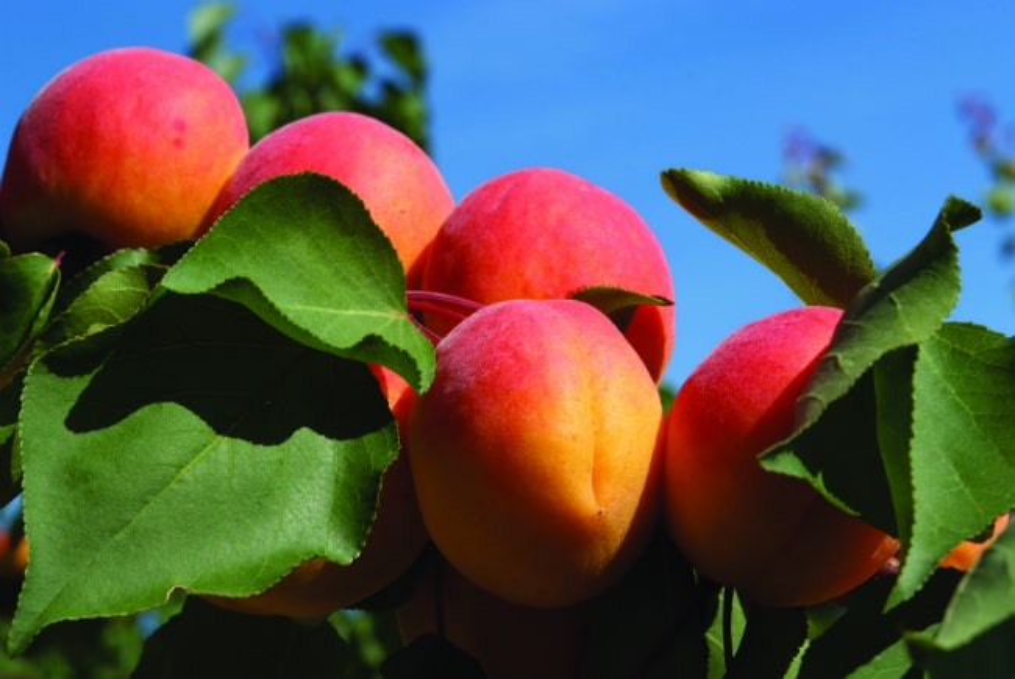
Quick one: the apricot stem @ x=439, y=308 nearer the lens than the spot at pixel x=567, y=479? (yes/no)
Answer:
no
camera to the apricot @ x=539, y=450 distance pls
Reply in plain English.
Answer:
The depth of the apricot @ x=539, y=450 is 32.9 centimeters.
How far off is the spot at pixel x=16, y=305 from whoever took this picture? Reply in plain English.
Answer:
The distance between the lens and the spot at pixel x=16, y=305 is 39.0 centimeters.
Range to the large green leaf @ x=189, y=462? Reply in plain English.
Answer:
The z-distance from the camera to the large green leaf @ x=189, y=462 is 33.5 centimeters.
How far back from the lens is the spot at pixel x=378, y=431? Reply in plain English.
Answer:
The z-distance from the camera to the spot at pixel x=378, y=431 is 34.0 centimeters.
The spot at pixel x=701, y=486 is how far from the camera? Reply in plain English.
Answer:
The distance from the camera to the spot at pixel x=701, y=486 is 32.9 centimeters.
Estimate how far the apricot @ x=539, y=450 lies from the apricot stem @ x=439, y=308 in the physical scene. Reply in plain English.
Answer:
The distance separating the apricot stem @ x=439, y=308 and the apricot @ x=539, y=450 is roughly 6.1 centimeters.
